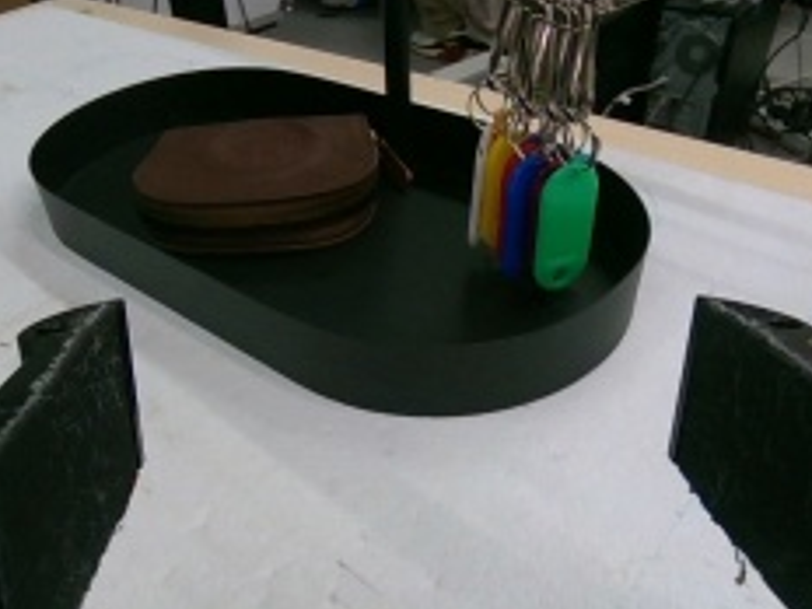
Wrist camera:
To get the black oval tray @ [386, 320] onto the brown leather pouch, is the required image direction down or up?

up

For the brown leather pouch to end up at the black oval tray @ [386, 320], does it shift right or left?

right

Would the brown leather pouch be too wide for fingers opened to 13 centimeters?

No.

